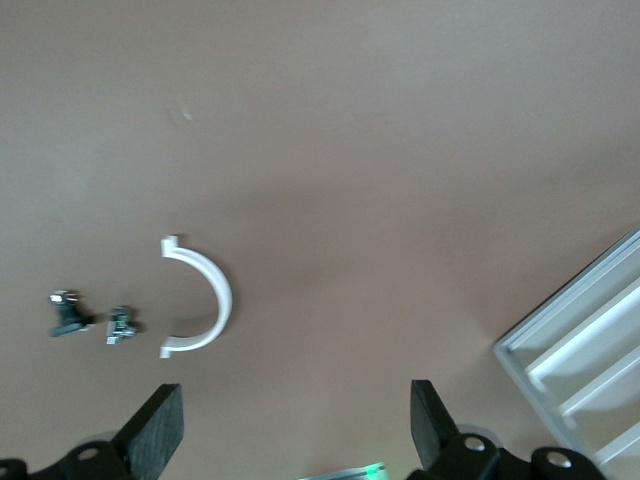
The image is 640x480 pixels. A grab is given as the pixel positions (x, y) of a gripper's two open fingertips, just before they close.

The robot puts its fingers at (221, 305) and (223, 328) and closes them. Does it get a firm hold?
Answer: No

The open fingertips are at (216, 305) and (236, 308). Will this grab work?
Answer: Yes

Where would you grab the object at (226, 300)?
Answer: [[216, 305], [236, 309]]

